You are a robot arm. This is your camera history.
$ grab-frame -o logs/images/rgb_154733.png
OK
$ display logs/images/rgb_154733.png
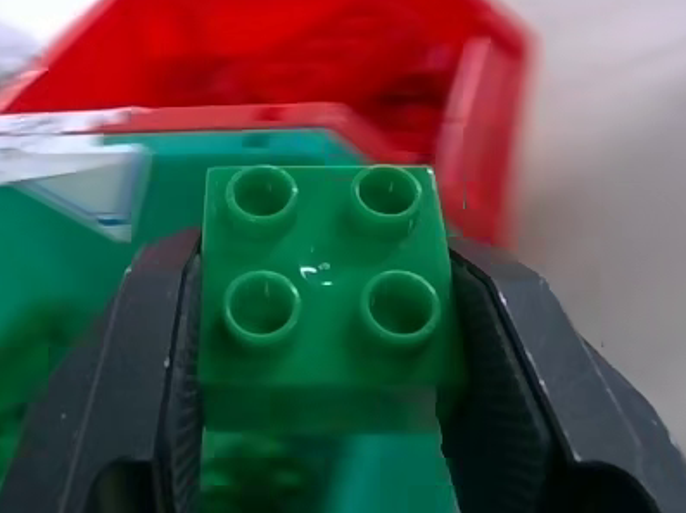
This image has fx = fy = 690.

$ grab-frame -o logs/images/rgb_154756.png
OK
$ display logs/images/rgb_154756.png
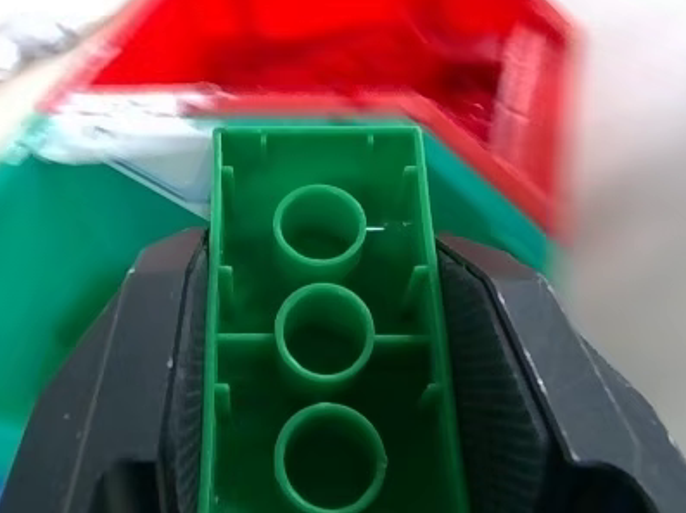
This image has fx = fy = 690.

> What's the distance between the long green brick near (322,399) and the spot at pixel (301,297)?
1.2 centimeters
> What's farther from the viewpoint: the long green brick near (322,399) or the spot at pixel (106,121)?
the spot at pixel (106,121)
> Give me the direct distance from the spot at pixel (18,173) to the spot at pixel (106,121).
3.3 centimeters
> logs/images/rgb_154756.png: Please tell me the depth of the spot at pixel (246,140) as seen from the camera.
9.0 centimeters
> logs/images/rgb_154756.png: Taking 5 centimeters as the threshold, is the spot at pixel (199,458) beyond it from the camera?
yes
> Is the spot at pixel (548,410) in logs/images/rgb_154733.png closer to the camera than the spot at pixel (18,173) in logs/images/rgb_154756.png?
yes
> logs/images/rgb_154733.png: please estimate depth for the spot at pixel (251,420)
8.6 centimeters
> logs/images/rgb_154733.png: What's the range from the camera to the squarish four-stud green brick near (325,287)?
8.5 centimeters
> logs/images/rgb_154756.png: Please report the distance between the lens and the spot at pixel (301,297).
8.0 centimeters
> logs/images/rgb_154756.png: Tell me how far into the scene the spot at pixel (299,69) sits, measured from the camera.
30.5 centimeters
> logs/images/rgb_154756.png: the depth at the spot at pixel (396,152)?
9.2 centimeters
